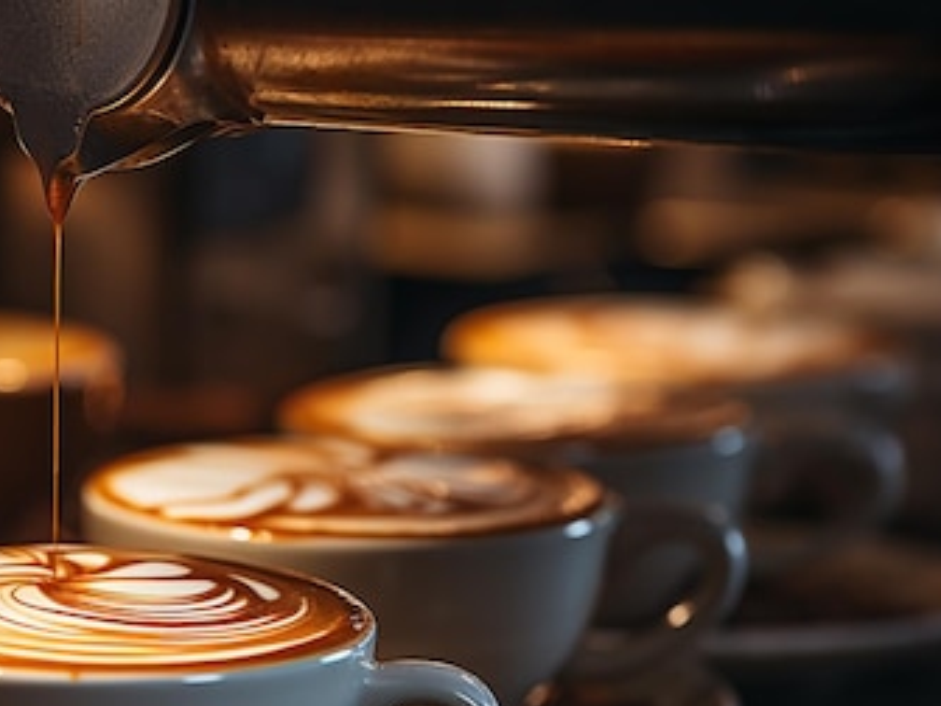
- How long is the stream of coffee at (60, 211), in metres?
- Around 0.07 metres.
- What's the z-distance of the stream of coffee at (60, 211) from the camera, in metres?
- Around 0.79 metres.
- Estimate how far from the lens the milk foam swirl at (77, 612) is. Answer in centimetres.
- Around 72 centimetres.
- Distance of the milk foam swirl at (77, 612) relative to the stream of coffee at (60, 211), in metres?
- Around 0.10 metres.
